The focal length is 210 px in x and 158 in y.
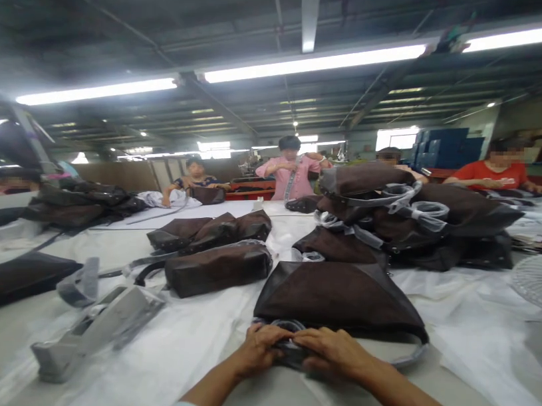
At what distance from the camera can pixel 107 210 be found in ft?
4.64

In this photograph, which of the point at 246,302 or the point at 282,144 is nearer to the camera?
the point at 246,302

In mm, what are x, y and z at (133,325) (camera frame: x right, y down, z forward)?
(-334, 396, 480)

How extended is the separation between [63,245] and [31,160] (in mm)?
1192

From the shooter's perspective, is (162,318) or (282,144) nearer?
(162,318)

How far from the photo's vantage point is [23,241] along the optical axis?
45.07 inches

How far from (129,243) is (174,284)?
684mm

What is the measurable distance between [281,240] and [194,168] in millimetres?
1538

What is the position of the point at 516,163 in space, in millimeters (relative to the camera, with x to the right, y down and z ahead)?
(1934, -407, 1667)

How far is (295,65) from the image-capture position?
1.28 meters

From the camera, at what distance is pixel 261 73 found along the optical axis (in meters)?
1.24

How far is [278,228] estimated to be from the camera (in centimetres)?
106.0

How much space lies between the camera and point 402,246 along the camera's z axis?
0.63m

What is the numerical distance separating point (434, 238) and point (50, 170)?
2540mm

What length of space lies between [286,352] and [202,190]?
1.71 metres

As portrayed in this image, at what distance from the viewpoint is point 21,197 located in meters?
1.54

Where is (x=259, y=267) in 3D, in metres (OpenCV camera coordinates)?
(-0.037, 0.262, 0.621)

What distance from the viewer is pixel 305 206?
1361 mm

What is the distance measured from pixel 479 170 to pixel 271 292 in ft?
7.19

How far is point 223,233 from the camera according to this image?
0.82m
